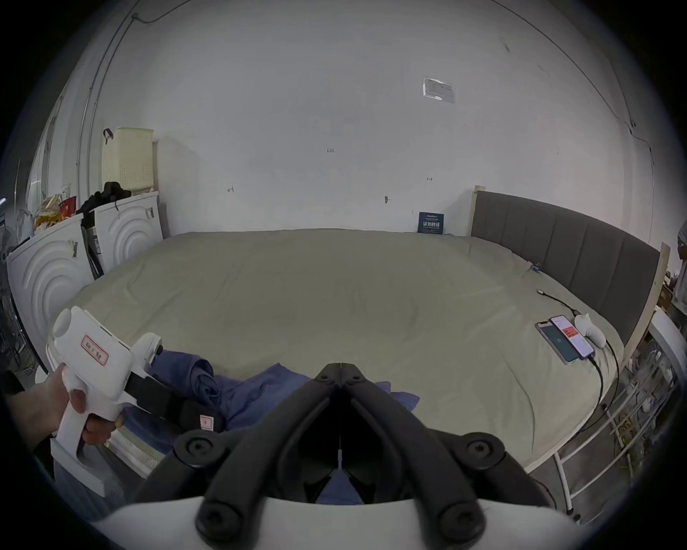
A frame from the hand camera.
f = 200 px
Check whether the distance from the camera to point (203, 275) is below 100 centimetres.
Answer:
Yes
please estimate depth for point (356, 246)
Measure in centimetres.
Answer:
81.9 centimetres
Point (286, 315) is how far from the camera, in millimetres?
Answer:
392 millimetres
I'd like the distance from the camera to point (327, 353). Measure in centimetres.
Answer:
31.0 centimetres
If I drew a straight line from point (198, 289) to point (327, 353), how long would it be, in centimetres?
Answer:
40.3 centimetres
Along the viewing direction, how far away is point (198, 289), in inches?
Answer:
18.0 inches
